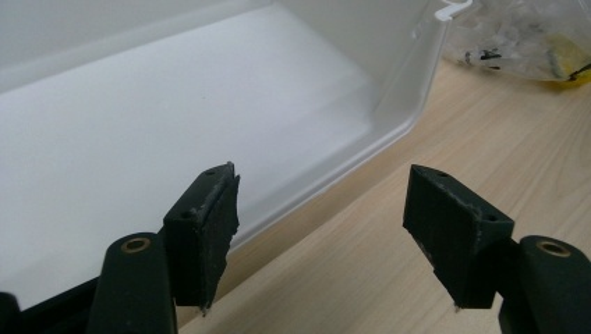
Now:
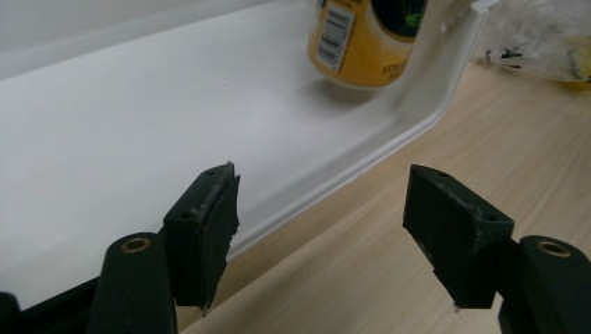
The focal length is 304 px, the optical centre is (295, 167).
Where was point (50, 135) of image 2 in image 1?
[34, 154]
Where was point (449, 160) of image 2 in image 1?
[428, 165]
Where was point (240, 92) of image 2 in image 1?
[220, 104]
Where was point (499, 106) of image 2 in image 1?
[480, 107]
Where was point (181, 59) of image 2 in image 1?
[163, 73]
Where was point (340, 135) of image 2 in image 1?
[319, 144]
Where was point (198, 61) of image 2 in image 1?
[179, 75]
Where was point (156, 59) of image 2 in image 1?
[138, 74]
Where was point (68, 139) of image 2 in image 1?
[51, 158]
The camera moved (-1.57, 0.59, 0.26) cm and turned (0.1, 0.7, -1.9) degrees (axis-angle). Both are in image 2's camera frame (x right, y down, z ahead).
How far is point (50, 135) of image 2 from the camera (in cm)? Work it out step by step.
In image 1: (34, 154)
Lens distortion: small
Without the rotation = (34, 154) rotated by (-0.1, -0.7, 1.9) degrees = (28, 146)
Disparity in x = 28 - 50 = -22 px
Pixels from centre = 28 - 295 = -267 px
Depth = (focal length * move right - pixels from centre * move ahead) / disparity = (304 * (-1.57) - (-267) * 0.26) / (-22) = (-477.28 - (-69.42)) / (-22) = -407.86 / (-22) = 18.5 cm
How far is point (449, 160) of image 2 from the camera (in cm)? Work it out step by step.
In image 1: (428, 165)
Lens distortion: small
Without the rotation = (428, 165) rotated by (-0.1, -0.7, 1.9) degrees = (424, 170)
Disparity in x = 424 - 449 = -25 px
Pixels from centre = 424 - 295 = 129 px
Depth = (focal length * move right - pixels from centre * move ahead) / disparity = (304 * (-1.57) - 129 * 0.26) / (-25) = (-477.28 - 33.54) / (-25) = -510.82 / (-25) = 20.4 cm
